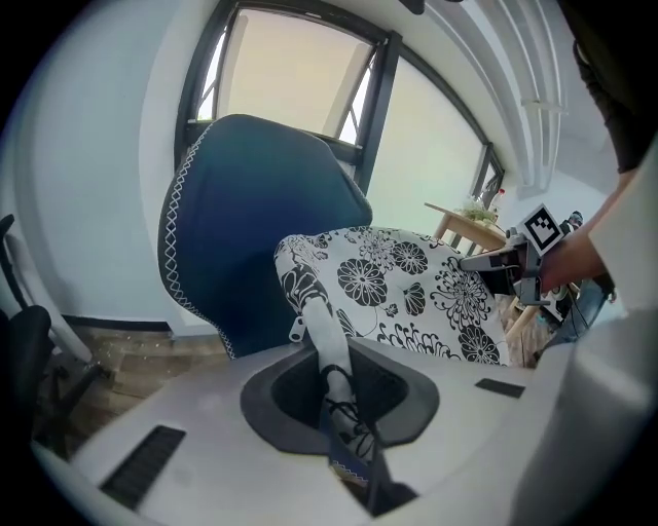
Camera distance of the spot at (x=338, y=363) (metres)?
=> About 0.087 metres from the camera.
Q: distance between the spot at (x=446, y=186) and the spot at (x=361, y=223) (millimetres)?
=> approx 1274 millimetres
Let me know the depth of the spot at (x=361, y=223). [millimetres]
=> Roughly 405 millimetres.
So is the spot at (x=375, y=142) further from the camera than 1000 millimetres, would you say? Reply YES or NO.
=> NO
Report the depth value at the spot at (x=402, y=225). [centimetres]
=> Close to 112.0 centimetres.
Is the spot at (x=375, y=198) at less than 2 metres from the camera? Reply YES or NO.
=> YES
